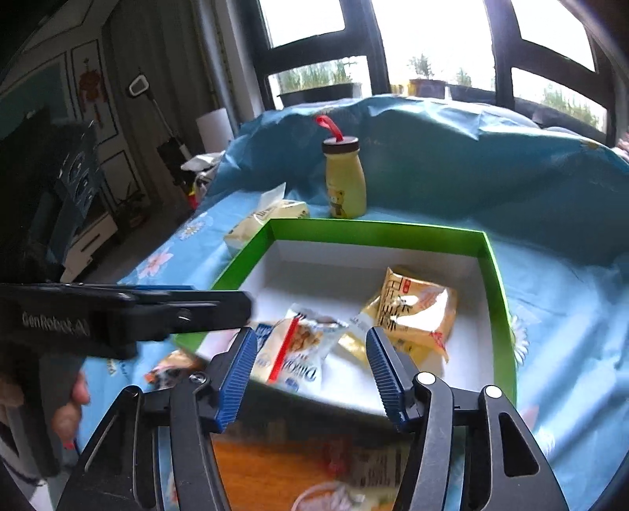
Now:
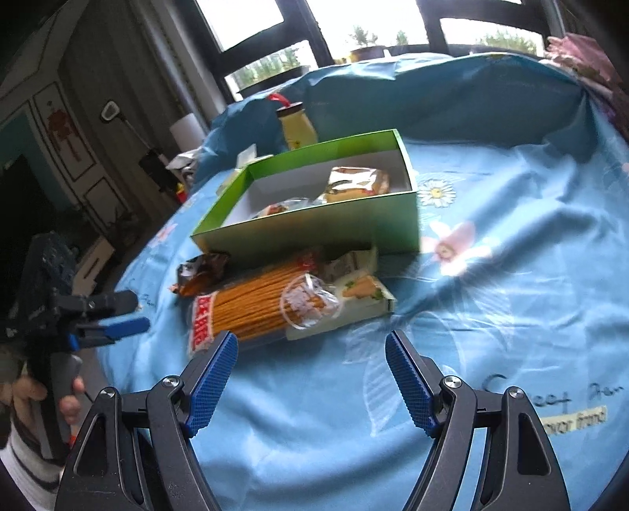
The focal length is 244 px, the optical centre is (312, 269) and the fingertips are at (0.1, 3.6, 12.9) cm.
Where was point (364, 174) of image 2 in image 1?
[432, 300]
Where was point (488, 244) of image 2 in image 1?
[543, 438]
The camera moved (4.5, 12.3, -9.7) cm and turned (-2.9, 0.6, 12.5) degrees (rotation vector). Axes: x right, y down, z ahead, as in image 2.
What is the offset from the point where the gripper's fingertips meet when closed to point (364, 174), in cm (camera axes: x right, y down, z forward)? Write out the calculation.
Same point in image 1: (432, 300)
Lens distortion: too large to triangulate
Depth: about 30.8 cm
Right of the camera: about 7.1 cm
Down from the camera: about -12.9 cm
Offset = (right, down, depth) - fingertips = (7.1, -12.9, 30.8) - (0.1, 3.6, 12.9) = (7.0, -16.5, 17.9) cm
Between the fingers? no
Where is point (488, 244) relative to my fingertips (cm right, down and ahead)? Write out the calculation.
Same point in image 1: (543, 438)
Lens distortion: too large to triangulate
Depth: about 19.3 cm
Right of the camera: about 17.4 cm
Down from the camera: about -2.4 cm
Offset = (right, down, depth) - fingertips = (17.4, -2.4, 19.3) - (0.1, 3.6, 12.9) = (17.3, -6.0, 6.4) cm
Between the fingers? no
